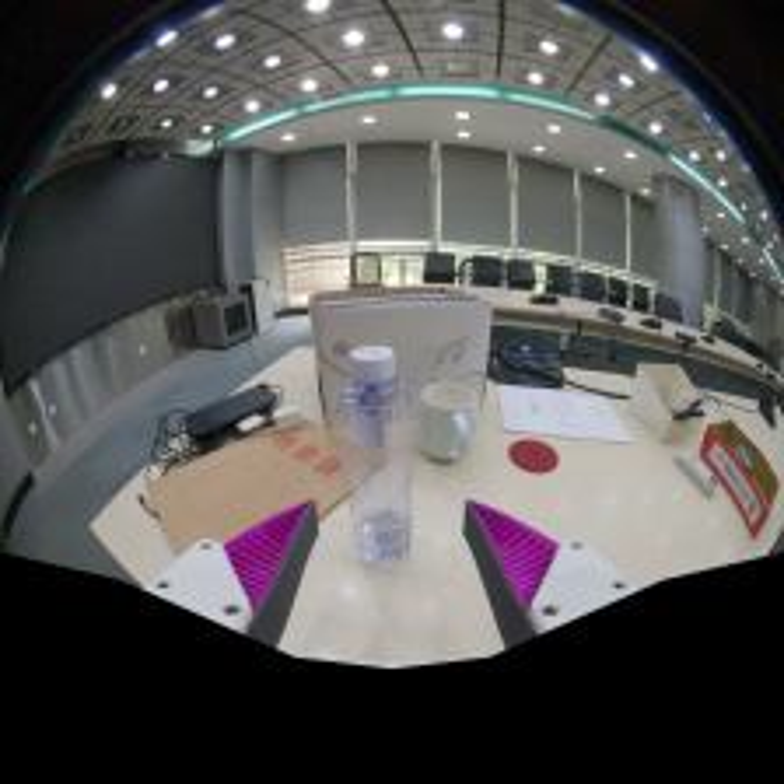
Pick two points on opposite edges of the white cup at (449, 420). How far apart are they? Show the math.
Real span ≈ 12.3 cm
Endpoints: (449, 383), (449, 460)
Apparent span = 460 - 383 = 77 px
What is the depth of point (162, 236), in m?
2.541
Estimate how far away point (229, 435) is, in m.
0.511
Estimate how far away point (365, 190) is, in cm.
434.1
